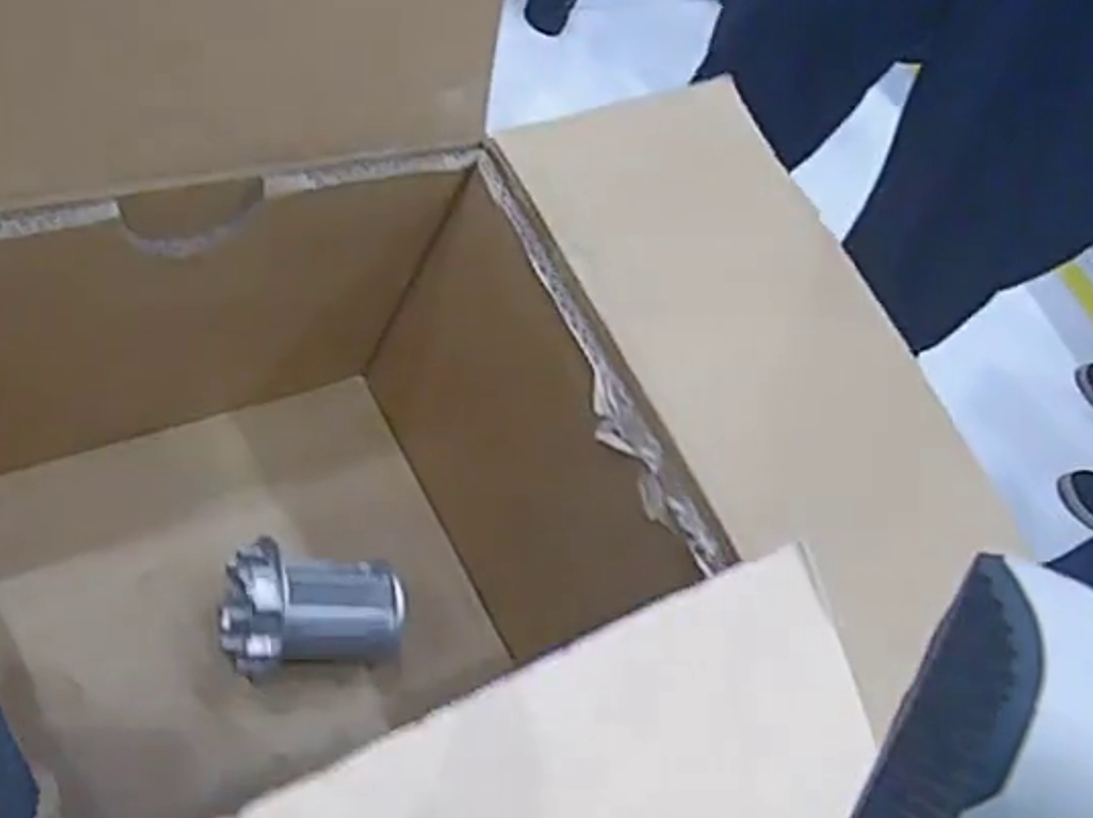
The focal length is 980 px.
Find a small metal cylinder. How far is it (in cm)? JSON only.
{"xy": [279, 607], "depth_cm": 36.8}
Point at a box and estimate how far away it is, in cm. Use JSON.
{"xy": [117, 11], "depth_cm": 26.1}
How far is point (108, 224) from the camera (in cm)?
30.4
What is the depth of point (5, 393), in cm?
34.5
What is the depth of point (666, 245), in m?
0.361
